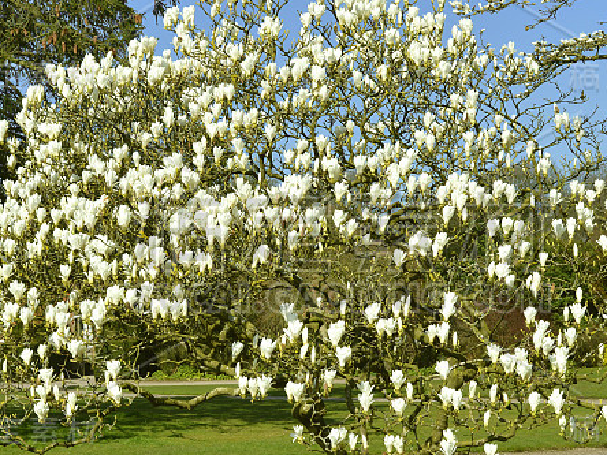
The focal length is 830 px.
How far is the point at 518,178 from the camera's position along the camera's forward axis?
27.8 feet

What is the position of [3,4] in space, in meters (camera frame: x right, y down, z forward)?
(-7.03, -5.22, 20.04)

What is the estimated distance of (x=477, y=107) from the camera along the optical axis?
854 cm

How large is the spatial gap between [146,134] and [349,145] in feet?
6.24

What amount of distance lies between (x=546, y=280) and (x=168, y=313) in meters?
3.47

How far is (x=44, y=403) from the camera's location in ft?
21.3

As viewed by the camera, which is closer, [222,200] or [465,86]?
[222,200]

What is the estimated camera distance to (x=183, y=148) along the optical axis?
25.6ft

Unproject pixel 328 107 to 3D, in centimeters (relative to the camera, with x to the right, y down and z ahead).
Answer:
(24, -114, 793)

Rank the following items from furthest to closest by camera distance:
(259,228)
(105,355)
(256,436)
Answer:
(256,436) > (105,355) > (259,228)

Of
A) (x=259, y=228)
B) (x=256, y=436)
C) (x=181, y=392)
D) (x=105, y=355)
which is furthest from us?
(x=181, y=392)

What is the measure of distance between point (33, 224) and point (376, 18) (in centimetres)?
387

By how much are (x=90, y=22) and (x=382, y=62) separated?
12.8 meters

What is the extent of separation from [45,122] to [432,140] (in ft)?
12.7

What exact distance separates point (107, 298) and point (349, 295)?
195 centimetres

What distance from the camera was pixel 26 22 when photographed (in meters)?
18.6

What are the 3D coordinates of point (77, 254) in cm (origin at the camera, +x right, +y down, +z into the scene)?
(-198, 24, 738)

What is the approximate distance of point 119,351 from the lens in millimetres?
8008

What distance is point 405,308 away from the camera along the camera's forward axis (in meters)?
6.20

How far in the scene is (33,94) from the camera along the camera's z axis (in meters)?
8.36

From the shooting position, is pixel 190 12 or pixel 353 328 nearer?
pixel 353 328

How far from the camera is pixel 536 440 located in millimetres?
18021

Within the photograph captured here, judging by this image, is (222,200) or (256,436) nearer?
(222,200)
